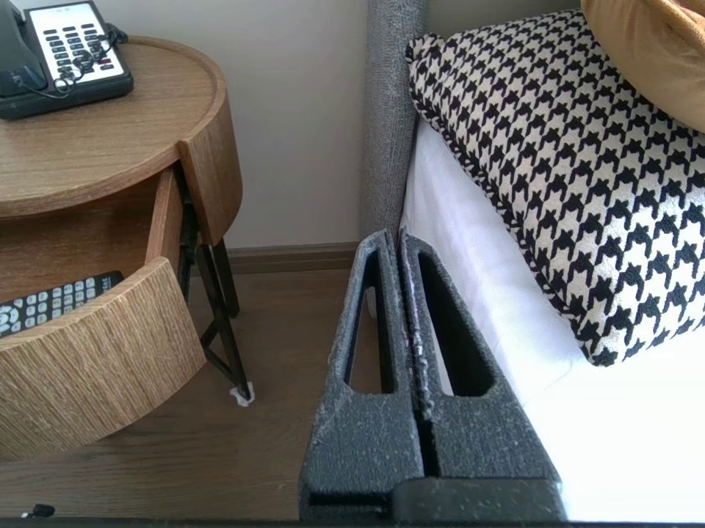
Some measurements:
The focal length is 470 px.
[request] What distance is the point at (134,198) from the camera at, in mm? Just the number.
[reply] 459
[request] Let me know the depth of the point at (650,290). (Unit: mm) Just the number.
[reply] 253
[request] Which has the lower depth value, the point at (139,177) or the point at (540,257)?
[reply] point at (540,257)
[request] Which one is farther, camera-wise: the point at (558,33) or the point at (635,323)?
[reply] point at (558,33)
